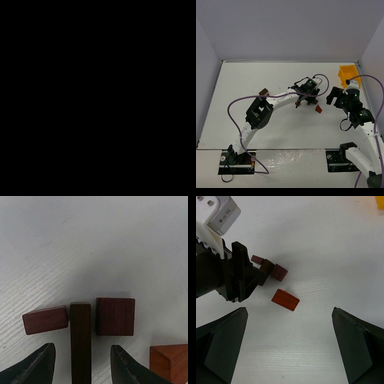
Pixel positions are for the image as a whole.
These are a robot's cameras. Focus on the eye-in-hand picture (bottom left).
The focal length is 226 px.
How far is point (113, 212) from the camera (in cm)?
17.7
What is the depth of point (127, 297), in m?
0.187
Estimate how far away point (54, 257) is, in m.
0.177
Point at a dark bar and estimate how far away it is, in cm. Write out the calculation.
Position in the image: (80, 343)
Endpoints: (70, 344), (91, 344)
Apparent span = 91 - 70 = 21 px
Actual span: about 1.4 cm
Depth = focal length * actual span / apparent span = 226 * 1.4 / 21 = 15.1 cm
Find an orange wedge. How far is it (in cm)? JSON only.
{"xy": [173, 362], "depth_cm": 15.9}
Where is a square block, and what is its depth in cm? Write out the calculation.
Position in the image: (115, 315)
Endpoints: (95, 316), (134, 316)
Apparent span = 134 - 95 = 39 px
Actual span: about 3.0 cm
Depth = focal length * actual span / apparent span = 226 * 3.0 / 39 = 17.4 cm
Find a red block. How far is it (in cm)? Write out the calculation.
Position in the image: (44, 321)
Endpoints: (23, 324), (67, 315)
Apparent span = sqrt((67 - 23)^2 + (324 - 315)^2) = 45 px
Actual span: about 3.1 cm
Depth = focal length * actual span / apparent span = 226 * 3.1 / 45 = 15.6 cm
